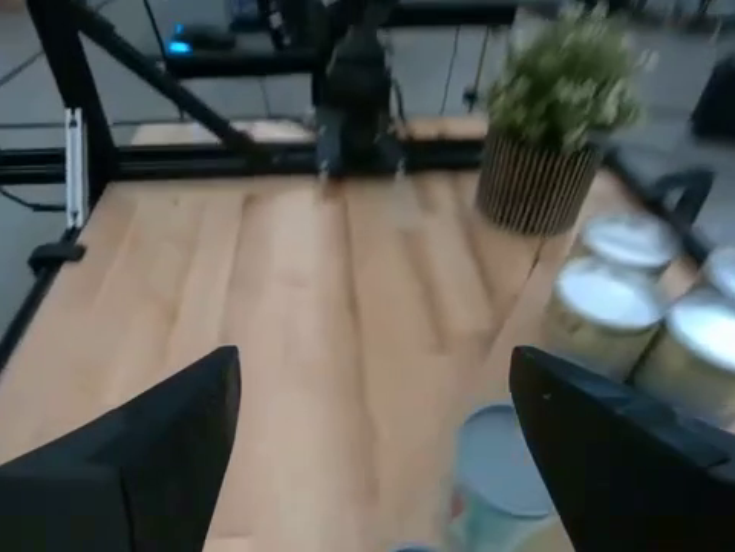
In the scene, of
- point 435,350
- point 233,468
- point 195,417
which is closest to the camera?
point 195,417

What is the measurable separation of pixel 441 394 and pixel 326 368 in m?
0.104

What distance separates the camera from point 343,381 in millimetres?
441

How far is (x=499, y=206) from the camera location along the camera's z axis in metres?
0.609

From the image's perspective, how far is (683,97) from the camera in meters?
3.073

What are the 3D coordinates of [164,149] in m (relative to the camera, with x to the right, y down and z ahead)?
(-0.301, -0.187, 0.716)

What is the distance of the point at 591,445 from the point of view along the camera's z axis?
0.081m

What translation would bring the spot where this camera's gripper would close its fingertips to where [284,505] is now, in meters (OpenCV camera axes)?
(-0.065, 0.148, 0.246)

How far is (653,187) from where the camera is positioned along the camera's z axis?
660mm

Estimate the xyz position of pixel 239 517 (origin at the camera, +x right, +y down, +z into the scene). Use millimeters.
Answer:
(-92, 173, 347)

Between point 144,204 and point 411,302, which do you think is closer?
point 411,302

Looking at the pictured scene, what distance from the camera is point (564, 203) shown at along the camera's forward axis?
1.914 ft

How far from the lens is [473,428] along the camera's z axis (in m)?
0.269

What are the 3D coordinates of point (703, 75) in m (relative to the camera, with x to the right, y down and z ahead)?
(2.189, -1.304, 3.359)

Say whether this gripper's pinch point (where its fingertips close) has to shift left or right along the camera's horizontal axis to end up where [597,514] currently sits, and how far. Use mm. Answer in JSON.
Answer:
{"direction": "right", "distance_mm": 33}

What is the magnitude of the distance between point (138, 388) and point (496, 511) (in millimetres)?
323

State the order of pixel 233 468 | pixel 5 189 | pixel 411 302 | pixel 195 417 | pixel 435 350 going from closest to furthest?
pixel 195 417, pixel 233 468, pixel 435 350, pixel 411 302, pixel 5 189

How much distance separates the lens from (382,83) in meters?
0.626

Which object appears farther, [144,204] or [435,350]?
[144,204]

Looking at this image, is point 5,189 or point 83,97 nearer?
point 83,97

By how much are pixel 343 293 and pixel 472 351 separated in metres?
0.144

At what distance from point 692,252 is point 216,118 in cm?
60.2

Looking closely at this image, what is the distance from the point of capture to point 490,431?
26.9 cm

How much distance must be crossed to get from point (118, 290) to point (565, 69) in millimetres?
510

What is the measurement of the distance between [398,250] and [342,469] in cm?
27.6

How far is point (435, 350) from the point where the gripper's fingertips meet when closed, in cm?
37.1

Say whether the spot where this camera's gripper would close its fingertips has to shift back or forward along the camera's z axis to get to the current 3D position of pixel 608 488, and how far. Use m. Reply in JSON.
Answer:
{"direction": "back", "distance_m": 0.032}
